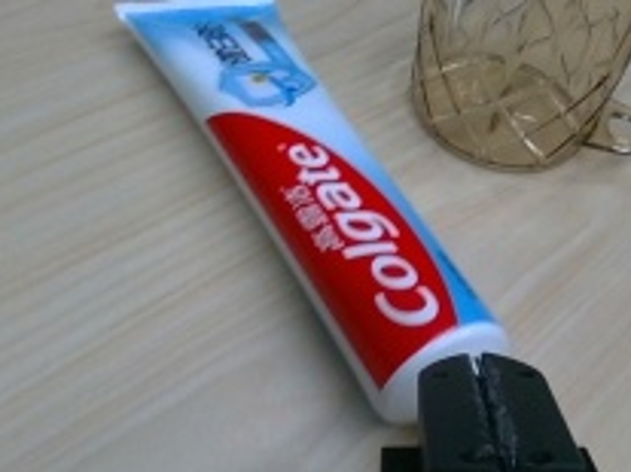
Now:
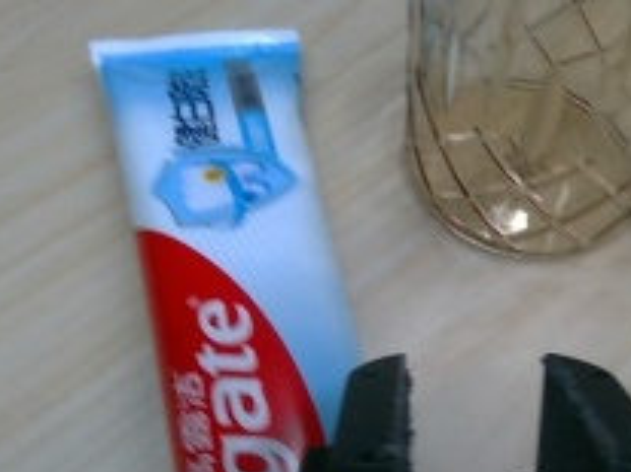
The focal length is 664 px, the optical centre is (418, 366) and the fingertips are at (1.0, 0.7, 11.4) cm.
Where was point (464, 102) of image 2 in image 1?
[463, 37]
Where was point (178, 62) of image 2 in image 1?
[190, 17]
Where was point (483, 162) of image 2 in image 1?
[472, 85]
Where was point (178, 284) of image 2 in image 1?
[263, 141]
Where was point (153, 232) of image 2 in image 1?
[228, 114]
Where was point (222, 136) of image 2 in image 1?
[252, 57]
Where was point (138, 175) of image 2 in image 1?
[198, 82]
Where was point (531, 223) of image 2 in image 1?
[505, 138]
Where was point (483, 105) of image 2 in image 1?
[476, 39]
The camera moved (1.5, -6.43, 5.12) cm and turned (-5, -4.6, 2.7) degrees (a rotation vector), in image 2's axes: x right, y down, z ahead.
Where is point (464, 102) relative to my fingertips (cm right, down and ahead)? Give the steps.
In image 1: (463, 37)
Lens distortion: small
Corrected for the turn = (463, 37) rotated by (5, 4.6, -2.7) degrees = (503, -45)
Disparity in y = -45 - 102 = -147 px
Pixels from centre = -45 - 366 = -411 px
Depth = (focal length * move down - pixels from centre * move ahead) / disparity = (664 * (-6.43) - (-411) * 5.12) / (-147) = (-4269.52 - (-2104.32)) / (-147) = -2165.2 / (-147) = 14.7 cm
Right of the camera = (x - centre x) * depth / focal length = (464 - 418) * 14.7 / 664 = 1.0 cm
Down from the camera = (y - centre y) * depth / focal length = (102 - 366) * 14.7 / 664 = -5.8 cm
From the fingertips = (right, down, depth) - fingertips = (1.0, -5.8, 14.7) - (1.0, 0.7, 11.4) = (0.0, -6.5, 3.3) cm
Would the fingertips close on that exact spot? no
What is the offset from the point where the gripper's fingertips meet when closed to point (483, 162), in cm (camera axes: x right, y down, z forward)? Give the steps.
In image 1: (472, 85)
Lens distortion: small
Corrected for the turn = (472, 85) rotated by (5, 4.6, -2.7) degrees = (514, 7)
Disparity in y = 7 - 162 = -155 px
Pixels from centre = 7 - 366 = -359 px
Depth = (focal length * move down - pixels from centre * move ahead) / disparity = (664 * (-6.43) - (-359) * 5.12) / (-155) = (-4269.52 - (-1838.08)) / (-155) = -2431.44 / (-155) = 15.7 cm
Right of the camera = (x - centre x) * depth / focal length = (483 - 418) * 15.7 / 664 = 1.5 cm
Down from the camera = (y - centre y) * depth / focal length = (162 - 366) * 15.7 / 664 = -4.8 cm
From the fingertips = (right, down, depth) - fingertips = (1.5, -4.8, 15.7) - (1.0, 0.7, 11.4) = (0.5, -5.5, 4.3) cm
Would the fingertips close on that exact spot? no
